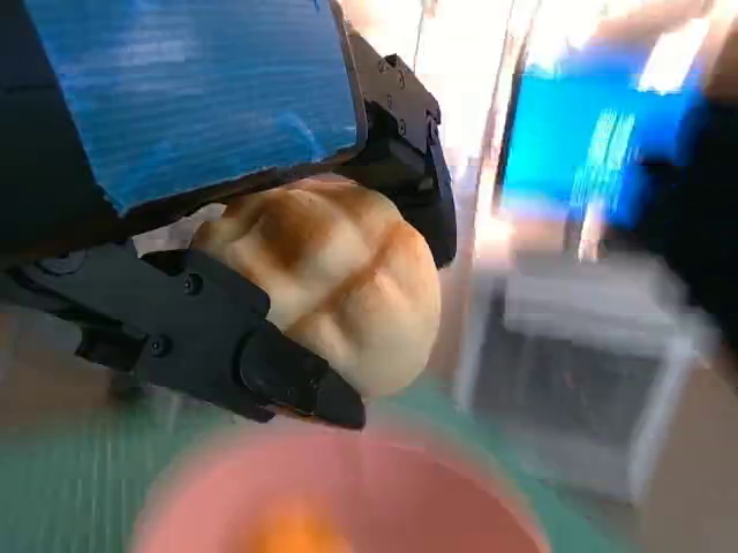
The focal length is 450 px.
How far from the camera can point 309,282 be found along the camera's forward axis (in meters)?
0.120

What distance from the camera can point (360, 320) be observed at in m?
0.120

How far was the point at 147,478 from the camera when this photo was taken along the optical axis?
36.1cm

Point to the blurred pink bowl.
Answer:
(346, 494)

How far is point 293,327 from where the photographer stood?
0.120 m

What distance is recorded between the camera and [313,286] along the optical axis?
121 millimetres

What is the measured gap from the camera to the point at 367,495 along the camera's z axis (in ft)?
0.895

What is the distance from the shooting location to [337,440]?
0.921 ft

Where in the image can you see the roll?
(330, 280)

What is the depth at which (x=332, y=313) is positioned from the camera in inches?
4.77
